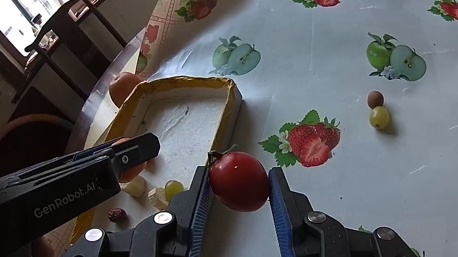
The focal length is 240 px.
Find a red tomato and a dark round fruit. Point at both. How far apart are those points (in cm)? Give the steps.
Red tomato: at (238, 180), depth ~ 10.9 cm
Dark round fruit: at (375, 97), depth ~ 24.0 cm
Difference across the image ~ 16.7 cm
Depth difference = 24.0 - 10.9 = 13.1 cm
Total distance = sqrt(difference across the image**2 + depth difference**2) = sqrt(16.7**2 + 13.1**2) = 21.2 cm
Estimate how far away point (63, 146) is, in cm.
109.1
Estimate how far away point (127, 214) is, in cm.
28.6
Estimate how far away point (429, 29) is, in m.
0.263
